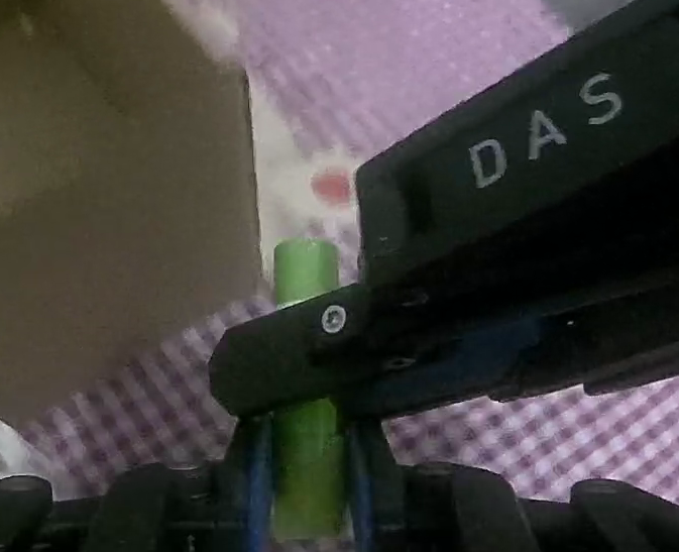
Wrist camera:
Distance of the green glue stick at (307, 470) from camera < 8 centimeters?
no
